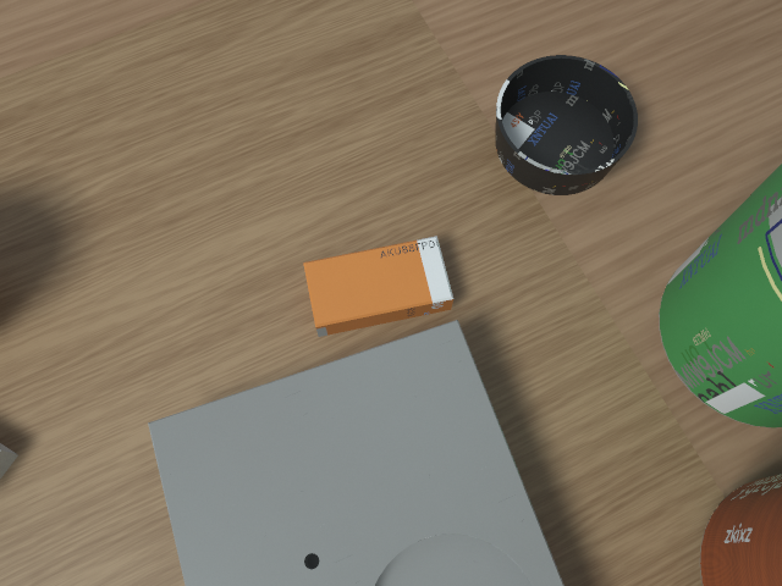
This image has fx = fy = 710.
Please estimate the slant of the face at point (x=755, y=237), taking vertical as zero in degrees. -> 0°.
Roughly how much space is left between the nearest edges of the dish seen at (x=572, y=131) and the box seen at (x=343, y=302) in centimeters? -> 4.5 centimetres.
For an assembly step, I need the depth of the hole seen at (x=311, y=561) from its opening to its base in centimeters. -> 0.9 centimetres.
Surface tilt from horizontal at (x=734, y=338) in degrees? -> 90°.
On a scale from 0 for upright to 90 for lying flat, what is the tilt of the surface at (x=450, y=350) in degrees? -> 90°.
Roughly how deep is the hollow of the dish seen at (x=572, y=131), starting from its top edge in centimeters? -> 1.9 centimetres.
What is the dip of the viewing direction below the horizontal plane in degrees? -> 70°.
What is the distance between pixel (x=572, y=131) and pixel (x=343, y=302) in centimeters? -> 12.7 centimetres.
